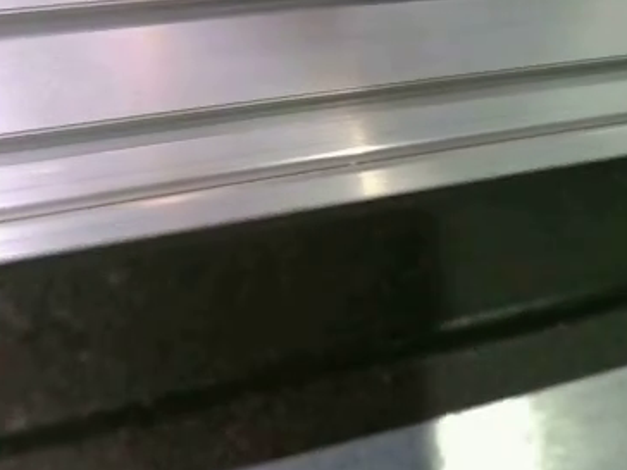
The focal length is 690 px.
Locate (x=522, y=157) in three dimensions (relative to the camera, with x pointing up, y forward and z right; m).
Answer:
(0.027, 0.238, 0.073)

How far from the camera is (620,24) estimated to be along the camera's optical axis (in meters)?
0.260

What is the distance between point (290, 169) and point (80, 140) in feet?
0.210

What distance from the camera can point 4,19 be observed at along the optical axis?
211 mm

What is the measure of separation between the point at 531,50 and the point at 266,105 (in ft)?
0.332

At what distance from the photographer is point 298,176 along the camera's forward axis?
0.220 meters

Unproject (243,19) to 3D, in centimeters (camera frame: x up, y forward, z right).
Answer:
(7.0, 22.8, -2.3)

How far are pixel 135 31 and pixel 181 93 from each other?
0.97 inches

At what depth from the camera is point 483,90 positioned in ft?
0.790

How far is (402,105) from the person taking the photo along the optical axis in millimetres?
233

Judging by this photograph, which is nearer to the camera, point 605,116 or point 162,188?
point 162,188

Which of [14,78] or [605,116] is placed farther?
[605,116]

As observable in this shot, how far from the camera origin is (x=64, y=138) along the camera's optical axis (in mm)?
206

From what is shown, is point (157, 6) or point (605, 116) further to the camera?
point (605, 116)

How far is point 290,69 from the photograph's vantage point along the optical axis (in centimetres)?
22.7

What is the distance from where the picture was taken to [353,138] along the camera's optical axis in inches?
8.91

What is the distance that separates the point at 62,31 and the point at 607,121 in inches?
7.44

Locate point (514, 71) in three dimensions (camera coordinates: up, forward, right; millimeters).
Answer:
(58, 243, 71)

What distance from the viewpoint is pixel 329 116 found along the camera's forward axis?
0.742ft

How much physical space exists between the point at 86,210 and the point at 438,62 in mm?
127
